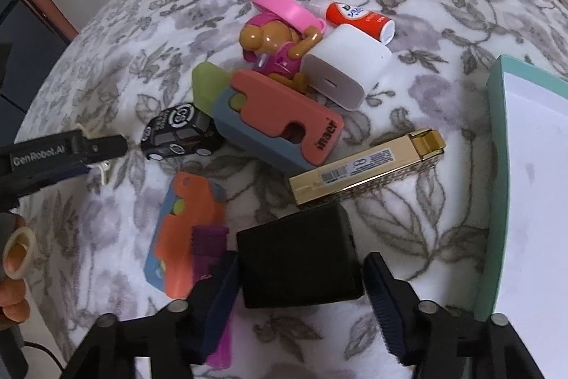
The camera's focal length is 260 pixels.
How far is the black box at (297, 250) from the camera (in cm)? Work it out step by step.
Real span ≈ 3.9 cm
Endpoints: (292, 214), (305, 306)
Apparent span = √((305 - 292)² + (306 - 214)²) = 93 px
Depth = focal length · real span / apparent span = 260 · 3.9 / 93 = 10.9 cm
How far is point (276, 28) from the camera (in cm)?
15.1
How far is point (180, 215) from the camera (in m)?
0.131
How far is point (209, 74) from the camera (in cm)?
14.2
